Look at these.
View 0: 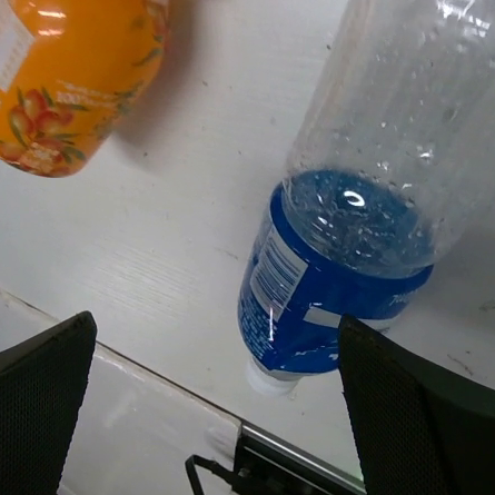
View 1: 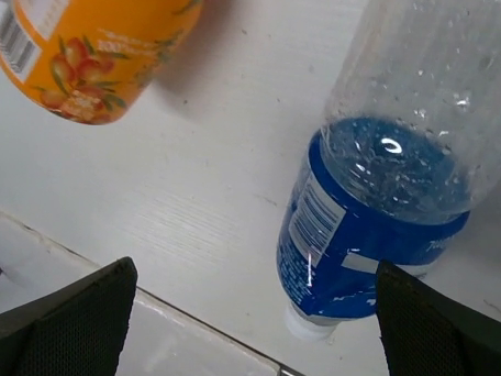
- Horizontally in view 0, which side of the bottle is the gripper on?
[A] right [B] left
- [B] left
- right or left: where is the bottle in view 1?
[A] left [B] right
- [B] right
